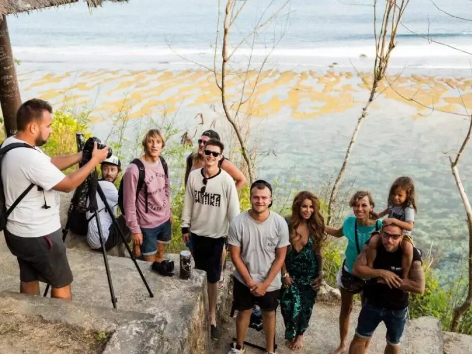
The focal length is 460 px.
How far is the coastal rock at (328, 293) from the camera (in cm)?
514.8
